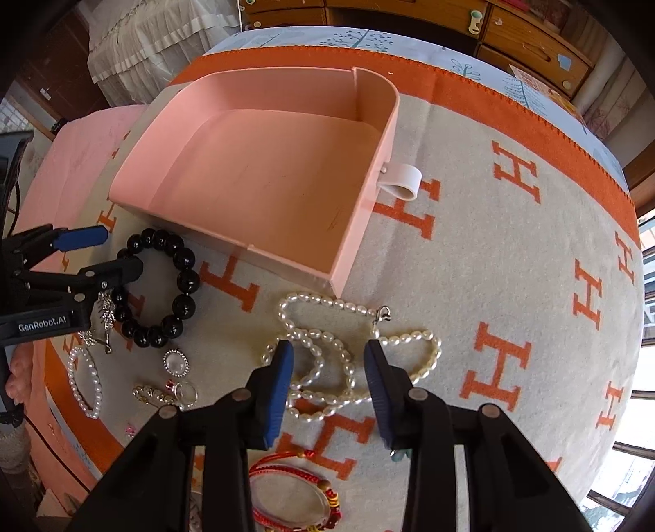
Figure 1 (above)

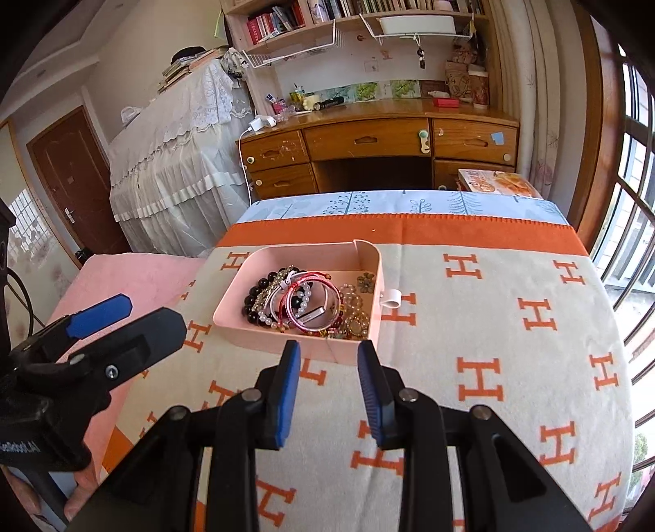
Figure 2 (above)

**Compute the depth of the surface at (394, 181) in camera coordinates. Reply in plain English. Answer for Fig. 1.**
11 cm or so.

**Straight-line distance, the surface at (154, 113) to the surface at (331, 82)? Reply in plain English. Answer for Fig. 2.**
I get 112 cm.

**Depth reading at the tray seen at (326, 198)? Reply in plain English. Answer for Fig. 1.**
About 15 cm from the camera.

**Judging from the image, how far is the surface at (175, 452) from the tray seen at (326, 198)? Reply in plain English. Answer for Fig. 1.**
Looks like 14 cm.

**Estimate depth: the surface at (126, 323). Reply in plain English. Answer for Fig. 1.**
Estimated at 13 cm.

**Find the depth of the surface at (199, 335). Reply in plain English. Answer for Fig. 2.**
The surface at (199, 335) sits about 31 cm away.

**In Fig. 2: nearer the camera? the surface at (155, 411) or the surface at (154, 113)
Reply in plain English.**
It's the surface at (155, 411).

